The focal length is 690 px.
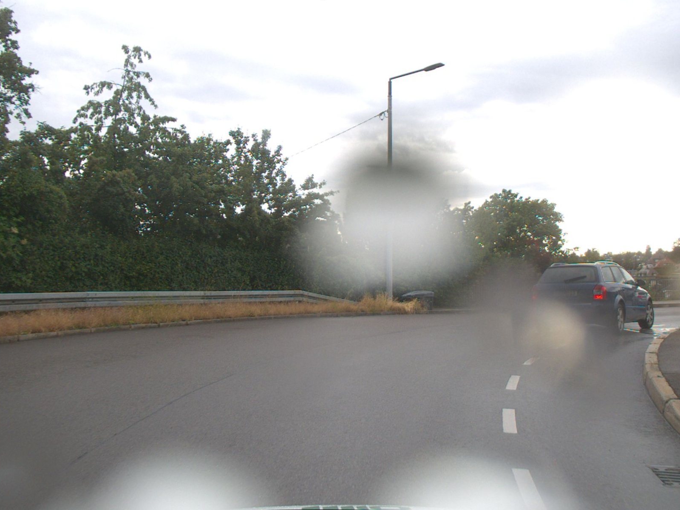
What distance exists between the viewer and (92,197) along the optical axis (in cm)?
1825

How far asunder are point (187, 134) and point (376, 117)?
7.82 meters

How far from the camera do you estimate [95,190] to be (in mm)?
20705

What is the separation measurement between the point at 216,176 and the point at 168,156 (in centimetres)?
178

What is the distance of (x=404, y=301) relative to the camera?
2514 cm

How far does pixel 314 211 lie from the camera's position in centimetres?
2454

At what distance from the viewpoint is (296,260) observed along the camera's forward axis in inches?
949

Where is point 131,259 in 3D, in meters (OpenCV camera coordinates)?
(-5.74, 0.11, 18.69)

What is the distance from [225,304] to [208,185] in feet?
12.6

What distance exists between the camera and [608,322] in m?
13.8

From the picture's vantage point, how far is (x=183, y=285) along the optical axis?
66.4ft

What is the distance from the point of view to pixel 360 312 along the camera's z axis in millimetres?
22678

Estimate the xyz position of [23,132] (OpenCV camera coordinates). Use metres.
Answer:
(-7.58, -2.80, 16.20)

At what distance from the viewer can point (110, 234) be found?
19.0m

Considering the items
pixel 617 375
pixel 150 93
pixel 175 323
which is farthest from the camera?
pixel 150 93

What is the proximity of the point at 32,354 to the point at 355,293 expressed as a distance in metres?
18.3

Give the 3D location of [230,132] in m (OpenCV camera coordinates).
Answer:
(-3.95, -4.23, 24.74)

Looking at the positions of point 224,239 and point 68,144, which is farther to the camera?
point 224,239

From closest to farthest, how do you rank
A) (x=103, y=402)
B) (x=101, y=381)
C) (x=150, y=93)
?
1. (x=103, y=402)
2. (x=101, y=381)
3. (x=150, y=93)

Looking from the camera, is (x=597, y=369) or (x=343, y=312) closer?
(x=597, y=369)

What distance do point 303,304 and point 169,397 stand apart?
45.1ft

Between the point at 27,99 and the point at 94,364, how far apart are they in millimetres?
12546

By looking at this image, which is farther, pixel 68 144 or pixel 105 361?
pixel 68 144
